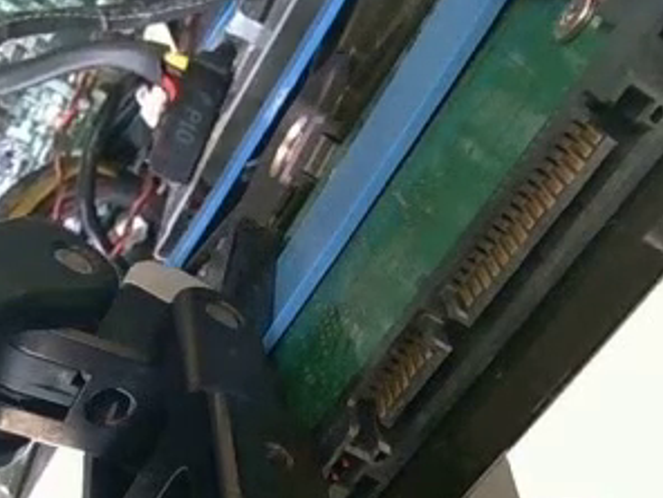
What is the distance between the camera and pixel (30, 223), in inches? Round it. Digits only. 4
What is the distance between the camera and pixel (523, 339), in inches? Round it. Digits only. 4
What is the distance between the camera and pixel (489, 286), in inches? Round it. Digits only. 4
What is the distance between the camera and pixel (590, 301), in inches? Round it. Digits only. 4
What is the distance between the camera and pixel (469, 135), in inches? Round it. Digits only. 4
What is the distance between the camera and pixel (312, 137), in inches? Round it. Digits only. 6
